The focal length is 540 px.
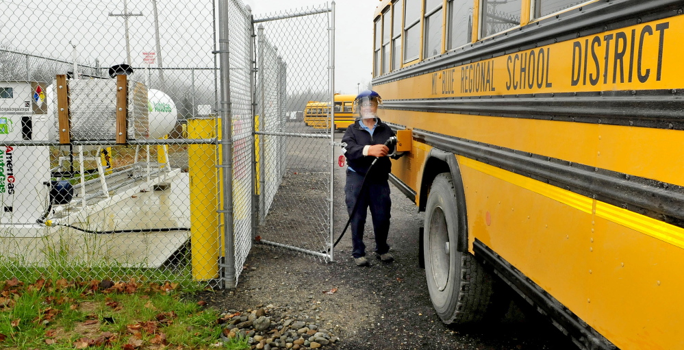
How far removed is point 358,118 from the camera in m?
5.19

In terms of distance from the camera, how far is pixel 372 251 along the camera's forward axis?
5.85 m

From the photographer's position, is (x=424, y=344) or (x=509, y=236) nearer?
(x=509, y=236)

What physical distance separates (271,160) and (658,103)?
24.5 ft

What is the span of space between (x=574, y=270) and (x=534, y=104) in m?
0.76

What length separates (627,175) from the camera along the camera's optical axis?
5.60 ft

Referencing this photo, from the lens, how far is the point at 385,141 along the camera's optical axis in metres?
5.12

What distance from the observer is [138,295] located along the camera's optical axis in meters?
4.21

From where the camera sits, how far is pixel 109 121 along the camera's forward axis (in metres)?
4.24

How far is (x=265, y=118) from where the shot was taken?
22.7 feet

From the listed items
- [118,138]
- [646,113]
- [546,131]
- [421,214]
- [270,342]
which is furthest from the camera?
[421,214]

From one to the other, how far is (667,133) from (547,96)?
2.47 ft

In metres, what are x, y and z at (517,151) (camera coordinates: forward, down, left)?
(2.56, -0.11, -0.84)

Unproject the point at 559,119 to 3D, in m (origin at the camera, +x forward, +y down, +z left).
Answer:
(2.15, -0.22, -0.87)

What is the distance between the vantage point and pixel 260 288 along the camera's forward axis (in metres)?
4.57

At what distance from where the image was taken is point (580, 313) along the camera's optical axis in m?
1.99

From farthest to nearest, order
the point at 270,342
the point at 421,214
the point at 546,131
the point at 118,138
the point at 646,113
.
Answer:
1. the point at 421,214
2. the point at 118,138
3. the point at 270,342
4. the point at 546,131
5. the point at 646,113

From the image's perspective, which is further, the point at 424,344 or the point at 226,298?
the point at 226,298

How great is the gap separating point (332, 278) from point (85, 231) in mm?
2233

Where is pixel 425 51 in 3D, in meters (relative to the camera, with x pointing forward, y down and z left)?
(4.67, -1.07, -0.73)

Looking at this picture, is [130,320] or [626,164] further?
[130,320]

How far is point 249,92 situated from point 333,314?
270 cm

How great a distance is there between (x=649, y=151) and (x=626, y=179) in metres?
0.13
